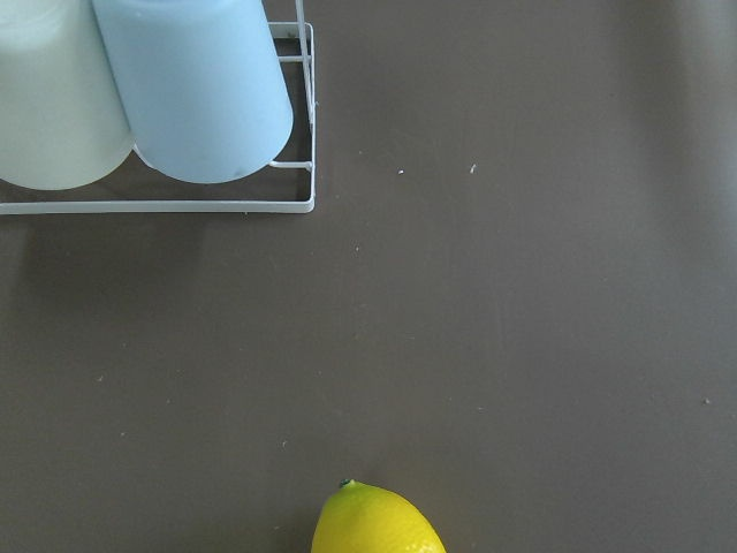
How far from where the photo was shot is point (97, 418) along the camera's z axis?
30.1cm

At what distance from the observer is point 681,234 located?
1.137ft

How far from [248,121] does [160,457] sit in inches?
7.53

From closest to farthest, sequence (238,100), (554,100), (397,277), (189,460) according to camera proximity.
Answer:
(238,100), (189,460), (397,277), (554,100)

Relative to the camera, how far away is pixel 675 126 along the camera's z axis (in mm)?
366

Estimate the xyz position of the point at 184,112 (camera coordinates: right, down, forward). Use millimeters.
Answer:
(-74, -67, 214)

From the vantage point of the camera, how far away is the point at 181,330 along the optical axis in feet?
1.035

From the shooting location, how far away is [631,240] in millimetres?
344

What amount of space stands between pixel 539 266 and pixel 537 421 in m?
0.094

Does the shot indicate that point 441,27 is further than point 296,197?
Yes

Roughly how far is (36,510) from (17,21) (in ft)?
0.804

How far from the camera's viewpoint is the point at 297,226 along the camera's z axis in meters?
0.336

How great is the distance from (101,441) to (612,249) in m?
0.326

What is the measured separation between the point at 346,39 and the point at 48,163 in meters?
0.219

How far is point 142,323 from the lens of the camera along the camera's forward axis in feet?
1.035

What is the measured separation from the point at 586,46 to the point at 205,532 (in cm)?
39.8

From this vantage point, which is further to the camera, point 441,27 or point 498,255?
point 441,27

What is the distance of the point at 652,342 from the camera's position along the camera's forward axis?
32.8 cm

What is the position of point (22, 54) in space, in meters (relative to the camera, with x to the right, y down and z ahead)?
(-0.120, -0.078, 0.185)

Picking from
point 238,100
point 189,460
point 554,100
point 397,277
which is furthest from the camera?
point 554,100

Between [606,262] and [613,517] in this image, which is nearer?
[613,517]

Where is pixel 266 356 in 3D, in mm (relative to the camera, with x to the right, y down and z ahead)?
(-60, 45, 314)

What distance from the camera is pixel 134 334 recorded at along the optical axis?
314mm
